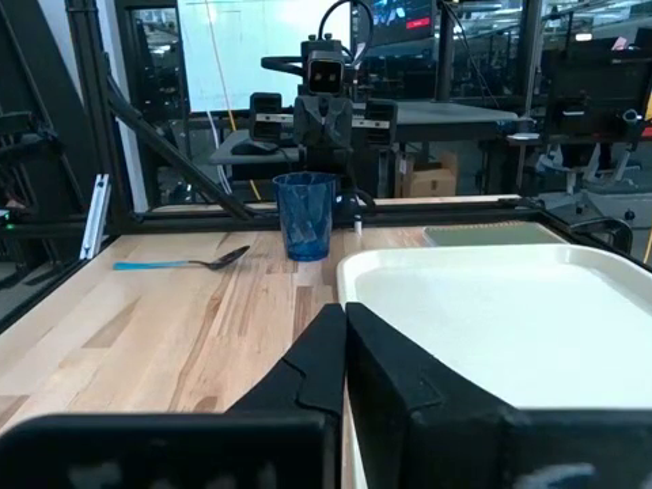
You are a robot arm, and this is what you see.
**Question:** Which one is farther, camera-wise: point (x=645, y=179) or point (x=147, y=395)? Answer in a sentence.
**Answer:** My answer is point (x=645, y=179).

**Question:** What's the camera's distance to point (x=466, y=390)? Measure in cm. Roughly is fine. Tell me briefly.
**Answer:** About 6 cm from the camera.

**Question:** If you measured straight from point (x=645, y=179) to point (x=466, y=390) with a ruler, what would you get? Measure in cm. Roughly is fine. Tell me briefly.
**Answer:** About 427 cm, straight-line.

